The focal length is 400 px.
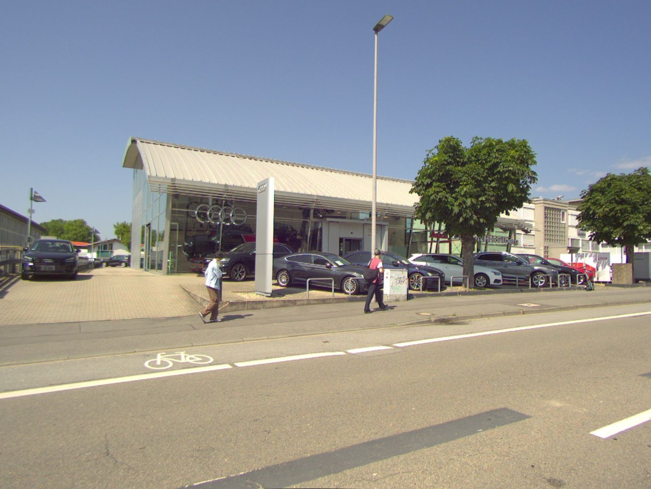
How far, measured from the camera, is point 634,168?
2444 centimetres

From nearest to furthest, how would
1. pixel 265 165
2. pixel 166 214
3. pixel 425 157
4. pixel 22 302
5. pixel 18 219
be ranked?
pixel 22 302 → pixel 425 157 → pixel 166 214 → pixel 265 165 → pixel 18 219

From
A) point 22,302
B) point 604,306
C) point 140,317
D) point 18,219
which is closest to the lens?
point 140,317

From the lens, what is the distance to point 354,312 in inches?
434

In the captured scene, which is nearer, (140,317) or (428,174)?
(140,317)

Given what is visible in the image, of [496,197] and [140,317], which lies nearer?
[140,317]

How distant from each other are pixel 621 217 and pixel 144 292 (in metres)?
25.4

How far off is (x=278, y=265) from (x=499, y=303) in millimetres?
7964

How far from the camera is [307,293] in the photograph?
13.3m

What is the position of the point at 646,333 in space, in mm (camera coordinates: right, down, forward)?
(6380, 1706, 8146)

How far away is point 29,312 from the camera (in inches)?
383

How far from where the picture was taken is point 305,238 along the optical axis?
22522 millimetres

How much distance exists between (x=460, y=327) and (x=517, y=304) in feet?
17.0

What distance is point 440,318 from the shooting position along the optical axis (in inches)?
427

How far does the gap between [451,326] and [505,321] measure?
1767 millimetres

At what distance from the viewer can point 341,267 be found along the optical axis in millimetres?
14600

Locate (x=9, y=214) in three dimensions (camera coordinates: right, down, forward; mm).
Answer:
(-24307, -2190, 30122)

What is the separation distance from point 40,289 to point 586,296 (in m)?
19.5

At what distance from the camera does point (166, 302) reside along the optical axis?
11839mm

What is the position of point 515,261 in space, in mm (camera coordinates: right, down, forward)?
(9640, 840, 20646)

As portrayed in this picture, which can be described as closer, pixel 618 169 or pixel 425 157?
pixel 425 157

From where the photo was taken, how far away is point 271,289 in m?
14.4

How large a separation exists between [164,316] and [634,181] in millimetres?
26637
